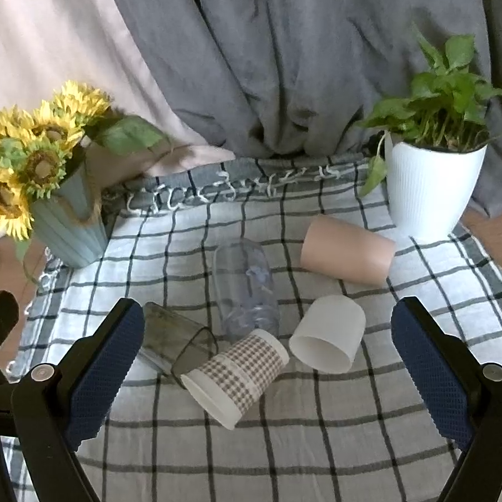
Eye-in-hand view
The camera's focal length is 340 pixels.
- Picture a shutter sliding down over the image from the top. Which gets covered first: the houndstooth paper cup at x=235, y=378 or the white planter?
- The white planter.
- Sharing only one half of the picture, right or left, which half would mostly show the white planter?
- Right.
- Setting something down next to the houndstooth paper cup at x=235, y=378 but not between the houndstooth paper cup at x=235, y=378 and the white planter, which side of the houndstooth paper cup at x=235, y=378 should it go, left or right?
- Left.
